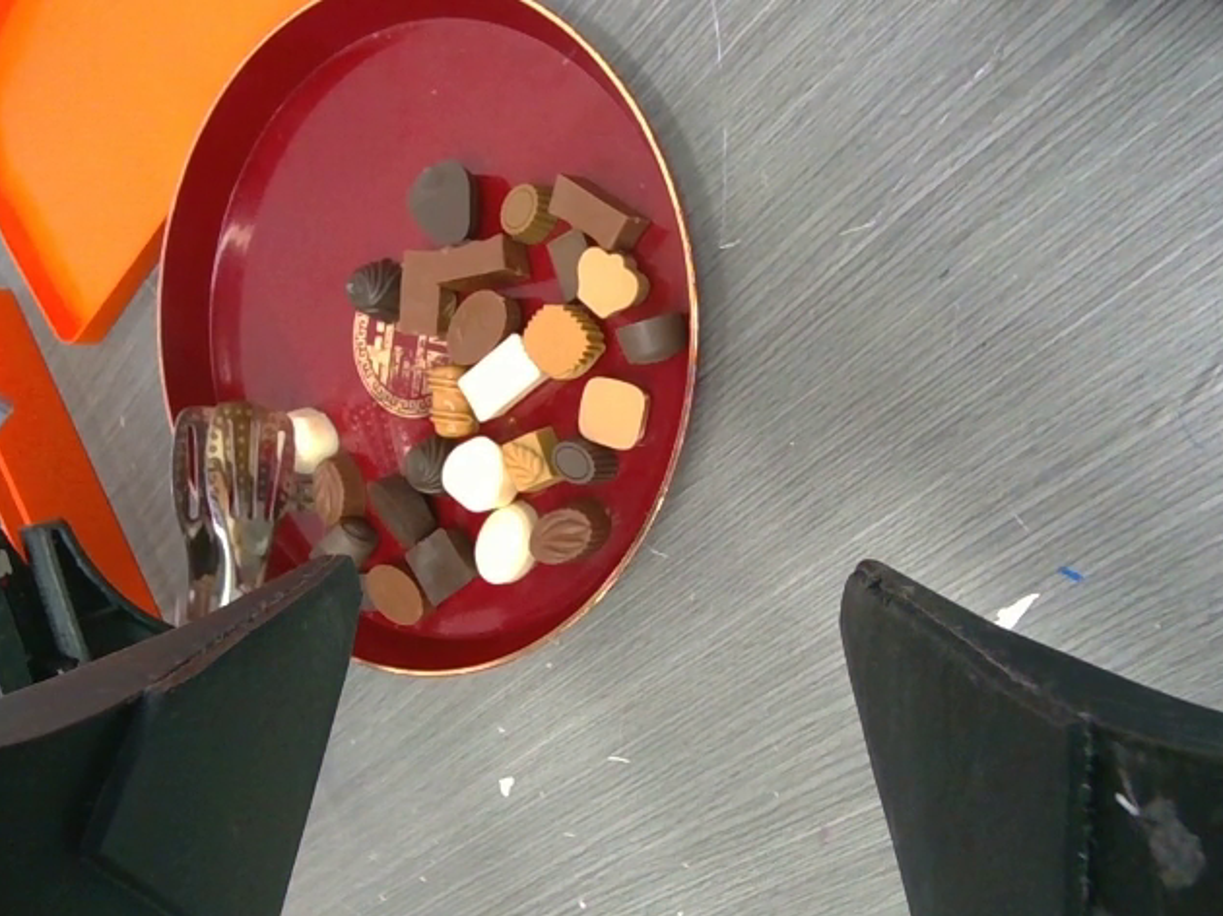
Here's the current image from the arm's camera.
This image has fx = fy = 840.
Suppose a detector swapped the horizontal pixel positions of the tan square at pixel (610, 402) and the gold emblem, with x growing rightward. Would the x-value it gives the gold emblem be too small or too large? too large
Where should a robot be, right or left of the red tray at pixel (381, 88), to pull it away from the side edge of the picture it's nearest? right
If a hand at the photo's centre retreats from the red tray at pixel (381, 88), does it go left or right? right
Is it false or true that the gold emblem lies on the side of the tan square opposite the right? true
